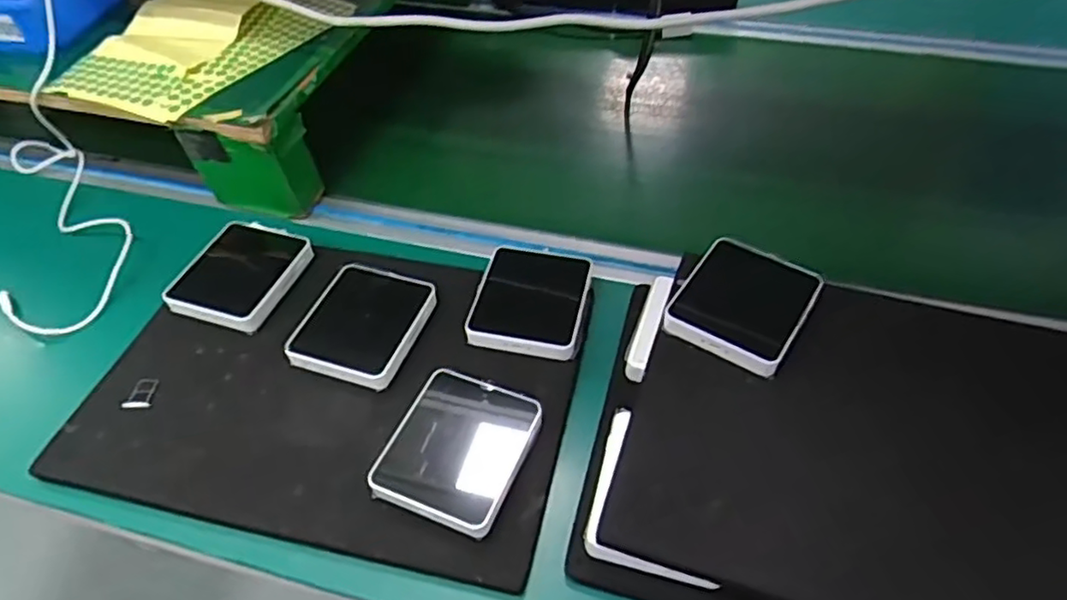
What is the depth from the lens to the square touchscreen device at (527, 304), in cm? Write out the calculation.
Opposite edges: (475, 294), (585, 312)
Physical size parallel to the image plane ≈ 9.0 cm
Size in the image = √((585 - 475)² + (312 - 294)²) = 111 px
Focal length ≈ 650 px
Distance from the camera = focal length × physical size / size in the image = 650 × 9.0 / 111 = 52.7 cm
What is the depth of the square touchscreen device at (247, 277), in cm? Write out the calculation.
Opposite edges: (162, 298), (311, 242)
Physical size parallel to the image plane ≈ 13.4 cm
Size in the image = √((311 - 162)² + (298 - 242)²) = 159 px
Distance from the camera = focal length × physical size / size in the image = 650 × 13.4 / 159 = 54.8 cm
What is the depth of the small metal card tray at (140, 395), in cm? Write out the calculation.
Opposite edges: (154, 378), (131, 409)
Physical size parallel to the image plane ≈ 2.9 cm
Size in the image = √((154 - 131)² + (409 - 378)²) = 39 px
Distance from the camera = focal length × physical size / size in the image = 650 × 2.9 / 39 = 48.3 cm
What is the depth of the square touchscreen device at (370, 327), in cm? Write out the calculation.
Opposite edges: (392, 272), (329, 376)
Physical size parallel to the image plane ≈ 9.6 cm
Size in the image = √((392 - 329)² + (376 - 272)²) = 122 px
Distance from the camera = focal length × physical size / size in the image = 650 × 9.6 / 122 = 51.1 cm
